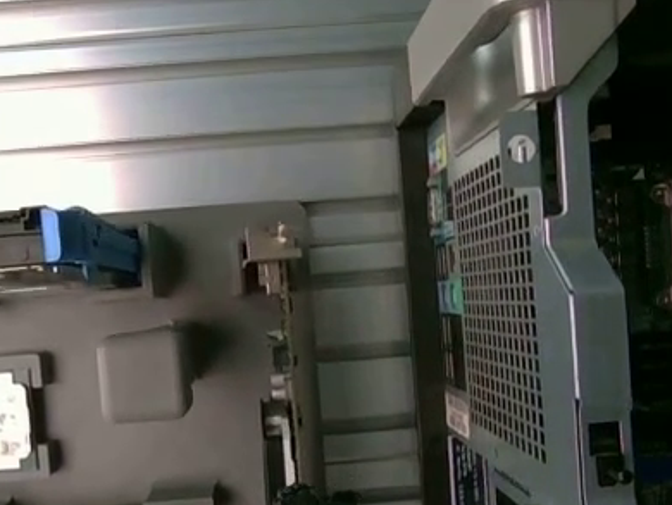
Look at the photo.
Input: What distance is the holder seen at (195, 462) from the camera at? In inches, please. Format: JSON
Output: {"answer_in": 13.7}
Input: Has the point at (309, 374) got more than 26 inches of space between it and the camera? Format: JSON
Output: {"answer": false}
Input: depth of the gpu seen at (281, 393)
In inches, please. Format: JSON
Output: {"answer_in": 11.5}
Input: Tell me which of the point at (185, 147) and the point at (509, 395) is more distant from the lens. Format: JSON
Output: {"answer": "point at (185, 147)"}
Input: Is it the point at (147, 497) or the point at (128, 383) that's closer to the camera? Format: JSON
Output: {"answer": "point at (128, 383)"}
